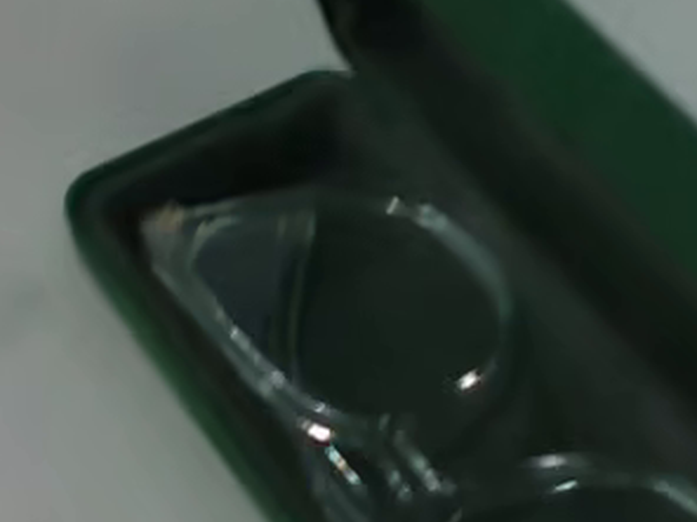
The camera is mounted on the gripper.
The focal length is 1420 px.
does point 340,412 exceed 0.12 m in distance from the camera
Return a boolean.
true
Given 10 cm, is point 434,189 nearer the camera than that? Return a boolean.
false
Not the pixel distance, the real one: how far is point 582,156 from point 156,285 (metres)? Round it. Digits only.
0.09
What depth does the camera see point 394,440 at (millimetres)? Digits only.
241
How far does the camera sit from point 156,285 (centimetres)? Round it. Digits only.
26
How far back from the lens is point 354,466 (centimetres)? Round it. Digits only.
24
